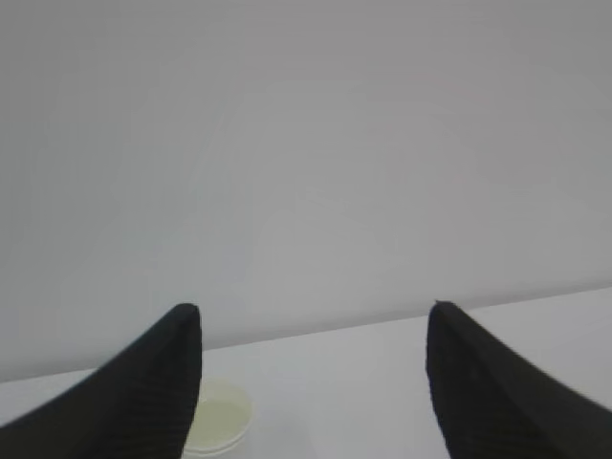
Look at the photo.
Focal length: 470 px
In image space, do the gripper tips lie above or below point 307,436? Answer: Above
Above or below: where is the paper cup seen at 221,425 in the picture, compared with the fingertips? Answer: Below
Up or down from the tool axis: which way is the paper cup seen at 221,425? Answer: Down
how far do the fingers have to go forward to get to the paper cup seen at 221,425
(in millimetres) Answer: 194 mm
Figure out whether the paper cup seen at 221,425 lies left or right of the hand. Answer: Left
